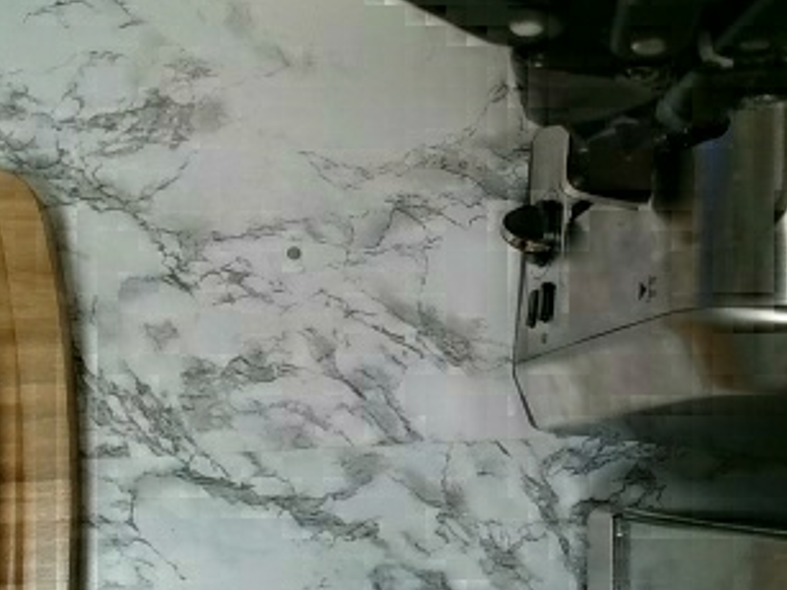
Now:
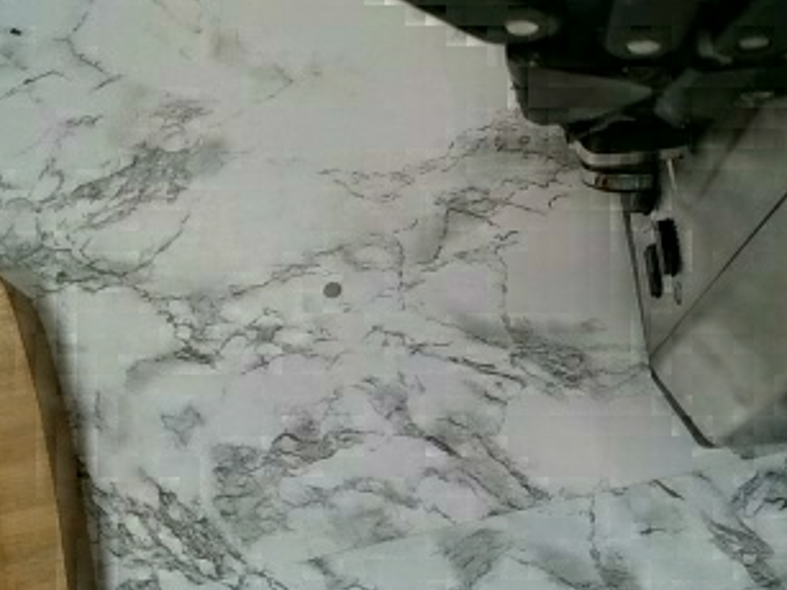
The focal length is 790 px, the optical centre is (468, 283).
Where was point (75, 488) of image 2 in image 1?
[71, 368]
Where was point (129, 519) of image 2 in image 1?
[110, 398]
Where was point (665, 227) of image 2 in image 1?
[547, 287]
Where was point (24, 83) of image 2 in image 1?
[54, 4]
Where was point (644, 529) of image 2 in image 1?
[480, 471]
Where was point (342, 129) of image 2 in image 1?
[323, 119]
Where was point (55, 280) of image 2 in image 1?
[67, 194]
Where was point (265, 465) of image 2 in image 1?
[221, 378]
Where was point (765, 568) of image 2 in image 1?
[551, 511]
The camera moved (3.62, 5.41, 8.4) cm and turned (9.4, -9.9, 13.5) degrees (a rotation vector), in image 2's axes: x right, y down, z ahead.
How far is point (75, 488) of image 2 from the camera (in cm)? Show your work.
In image 1: (71, 368)
Lens distortion: small
Corrected for the turn = (71, 368) rotated by (-9.4, 9.9, -13.5) degrees = (261, 565)
Shift in x = 261 - 75 = 186 px
Pixels from centre = 261 - 468 = -207 px
Depth = (focal length * move right - pixels from centre * move ahead) / shift = (790 * 3.62 - (-207) * 8.4) / 186 = (2859.8 - (-1738.8)) / 186 = 4598.6 / 186 = 24.7 cm
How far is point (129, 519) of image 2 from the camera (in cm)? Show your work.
In image 1: (110, 398)
Lens distortion: small
Corrected for the turn = (110, 398) rotated by (-9.4, 9.9, -13.5) degrees = (301, 588)
Shift in x = 301 - 129 = 172 px
Pixels from centre = 301 - 468 = -167 px
Depth = (focal length * move right - pixels from centre * move ahead) / shift = (790 * 3.62 - (-167) * 8.4) / 172 = (2859.8 - (-1402.8)) / 172 = 4262.6 / 172 = 24.8 cm
